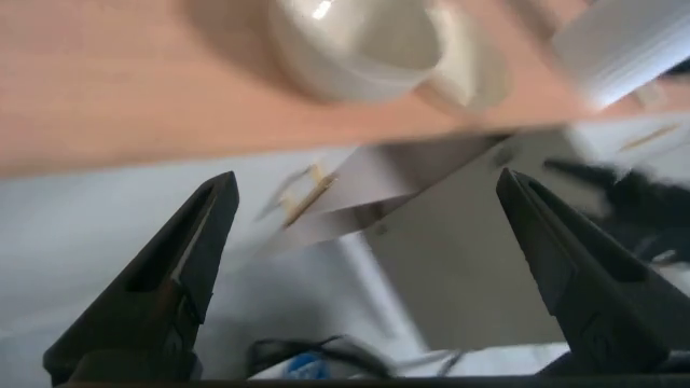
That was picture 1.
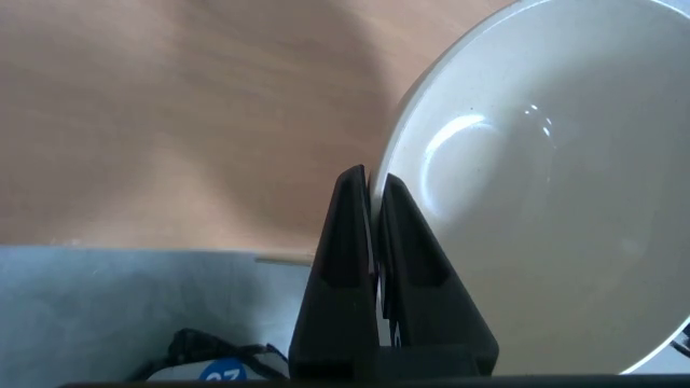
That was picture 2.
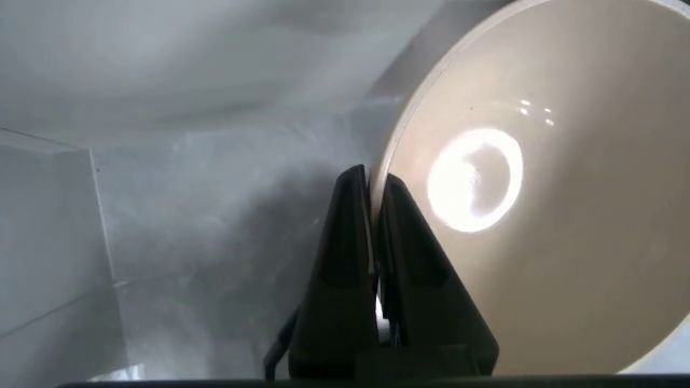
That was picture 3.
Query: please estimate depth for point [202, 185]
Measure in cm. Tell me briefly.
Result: Estimated at 58.7 centimeters.
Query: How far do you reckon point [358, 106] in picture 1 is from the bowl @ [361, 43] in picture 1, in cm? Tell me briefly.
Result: 7.2 centimeters
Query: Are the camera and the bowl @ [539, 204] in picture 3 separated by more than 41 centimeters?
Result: no
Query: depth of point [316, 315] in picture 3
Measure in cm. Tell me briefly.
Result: Somewhere near 7.2 centimeters.
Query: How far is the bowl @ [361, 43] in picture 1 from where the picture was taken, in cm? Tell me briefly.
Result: That's 31.3 centimeters.
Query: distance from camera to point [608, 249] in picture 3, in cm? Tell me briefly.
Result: The depth is 16.3 centimeters.
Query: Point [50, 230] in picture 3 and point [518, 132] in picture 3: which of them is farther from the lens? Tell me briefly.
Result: Point [50, 230] in picture 3, it's more distant.
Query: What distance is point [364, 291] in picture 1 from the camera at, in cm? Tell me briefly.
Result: It's 111.6 centimeters away.
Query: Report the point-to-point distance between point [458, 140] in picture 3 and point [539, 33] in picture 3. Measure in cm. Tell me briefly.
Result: About 5.3 centimeters, straight-line.
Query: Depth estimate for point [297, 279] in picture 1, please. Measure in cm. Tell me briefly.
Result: 100.6 centimeters, roughly.
